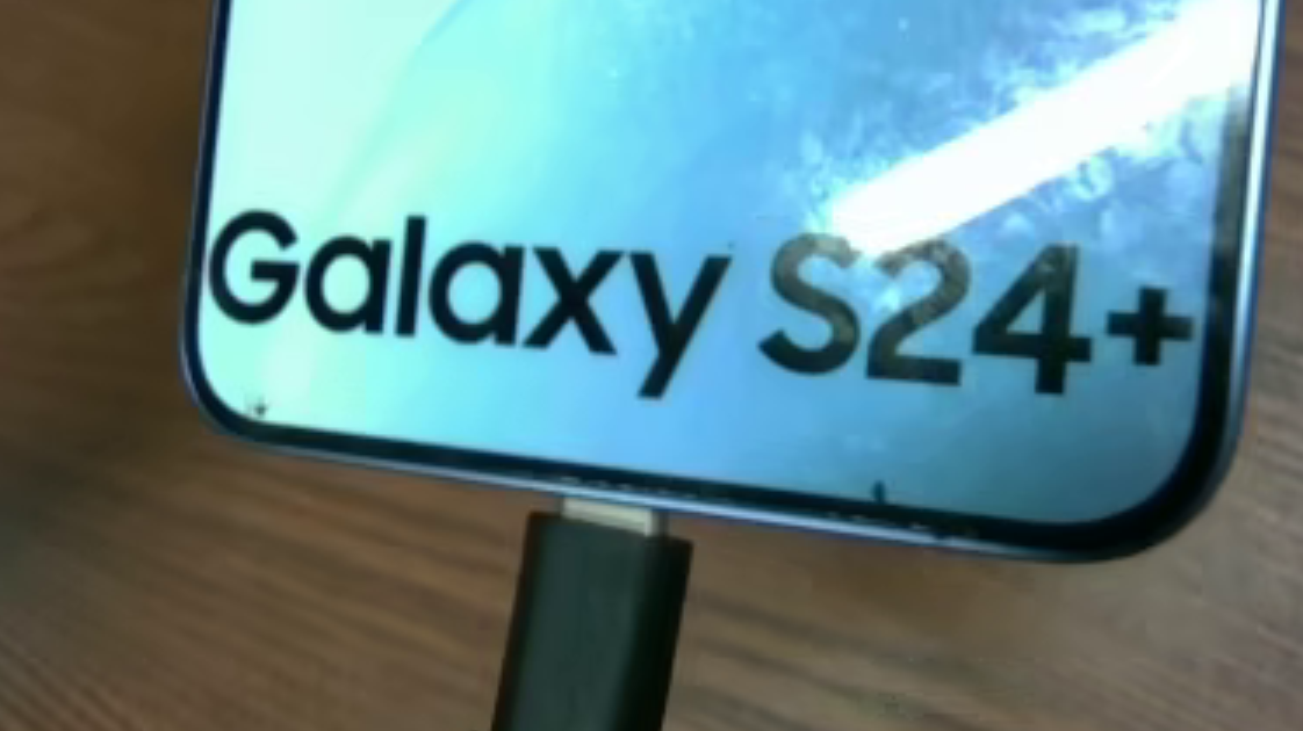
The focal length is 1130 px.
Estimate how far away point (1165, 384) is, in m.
0.07
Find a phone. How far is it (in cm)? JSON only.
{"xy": [740, 116], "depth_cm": 7.4}
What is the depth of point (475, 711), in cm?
28.5
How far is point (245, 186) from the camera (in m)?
0.09
